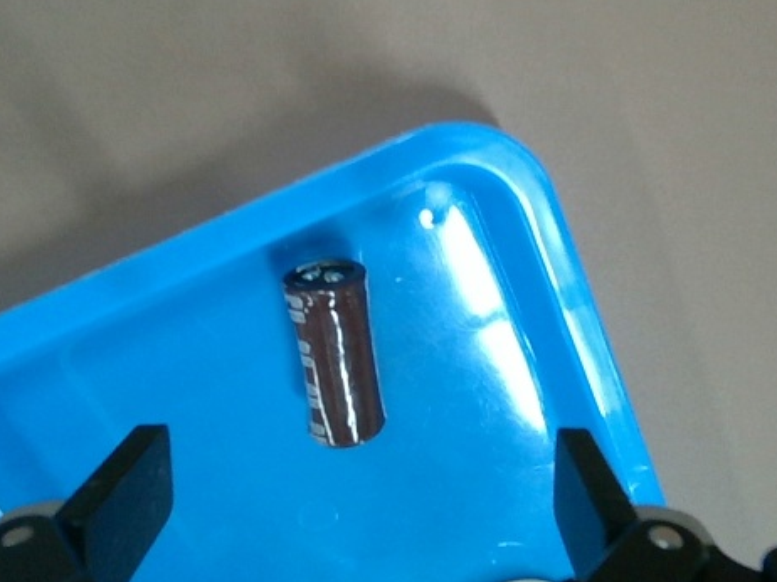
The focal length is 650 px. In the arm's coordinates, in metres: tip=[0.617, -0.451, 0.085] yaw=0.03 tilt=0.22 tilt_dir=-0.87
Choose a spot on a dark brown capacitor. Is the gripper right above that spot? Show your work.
Dark brown capacitor: at (332, 354)
Where the gripper would land: (348, 355)
Gap right in the picture ≈ -0.006 m
Gap up in the picture ≈ 0.001 m
Picture right, in the arm's axes = (cos(yaw), sin(yaw)) = (cos(0.03), sin(0.03)) = (1.000, 0.030)
Picture up, in the arm's axes = (-sin(yaw), cos(yaw)) = (-0.030, 1.000)
Move = gap right × picture right + gap up × picture up = -0.006 × (1.000, 0.030) + 0.001 × (-0.030, 1.000) = (-0.006, 0.001) m
New position = tip + move = (0.617, -0.451) + (-0.006, 0.001) = (0.611, -0.450) m
Length of the move = √((-0.006)² + 0.001²) = 0.006 m
Lined up (within 0.02 m)? 0.006 < 0.02, so yes
